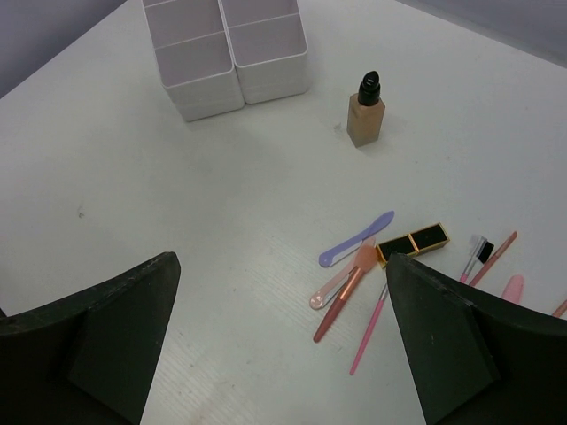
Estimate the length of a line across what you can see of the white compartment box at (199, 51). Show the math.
True span ≈ 9.2 cm
Opposite edges: (158, 62), (228, 45)
Apparent span = √((228 - 158)² + (62 - 45)²) = 72 px
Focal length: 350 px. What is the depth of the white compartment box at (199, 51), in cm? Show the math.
Distance from the camera = focal length · true span / apparent span = 350 · 9.2 / 72 = 44.7 cm
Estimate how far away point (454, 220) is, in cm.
39.4
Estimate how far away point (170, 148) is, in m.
0.48
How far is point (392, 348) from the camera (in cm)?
34.7
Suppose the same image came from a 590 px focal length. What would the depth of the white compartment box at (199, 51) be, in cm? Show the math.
Distance from the camera = focal length · true span / apparent span = 590 · 9.2 / 72 = 75.4 cm
